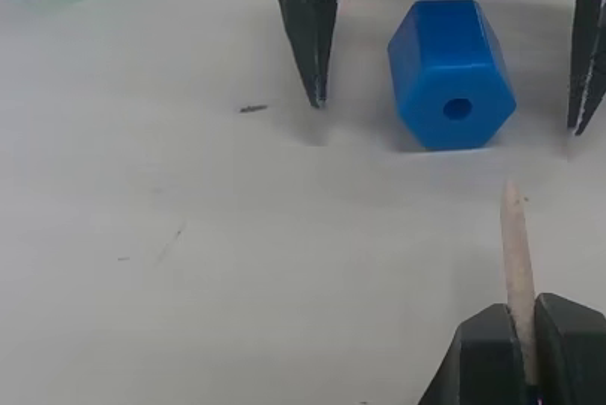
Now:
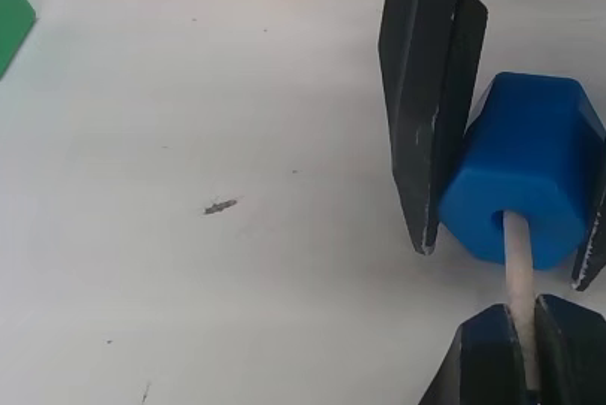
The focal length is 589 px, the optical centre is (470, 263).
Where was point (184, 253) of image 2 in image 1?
[220, 137]
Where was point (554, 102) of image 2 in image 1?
moved
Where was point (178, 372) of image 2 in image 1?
[204, 217]
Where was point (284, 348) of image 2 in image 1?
[289, 210]
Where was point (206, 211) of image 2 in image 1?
[241, 110]
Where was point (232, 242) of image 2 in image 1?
[259, 134]
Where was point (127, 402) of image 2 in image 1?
[162, 232]
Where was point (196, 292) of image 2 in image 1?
[226, 164]
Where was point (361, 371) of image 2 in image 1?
[347, 232]
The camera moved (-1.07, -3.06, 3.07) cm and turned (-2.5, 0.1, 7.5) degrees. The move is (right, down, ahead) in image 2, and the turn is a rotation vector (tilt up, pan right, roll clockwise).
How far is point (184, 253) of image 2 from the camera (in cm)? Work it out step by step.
Same point in image 1: (220, 137)
Lens distortion: small
With the camera's turn undone = (220, 137) rotated by (2.5, -0.1, -7.5) degrees = (200, 144)
Disparity in y = 144 - 253 = -109 px
Pixels from centre = 144 - 263 = -119 px
Depth = (focal length · move down - pixels from centre · move ahead) / disparity = (589 · (-3.06) - (-119) · 3.07) / (-109) = (-1802.34 - (-365.33)) / (-109) = -1437.01 / (-109) = 13.2 cm
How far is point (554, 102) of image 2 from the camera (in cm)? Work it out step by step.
Same point in image 1: it moved, so can't triangulate
Depth by eye ≈ 11.2 cm
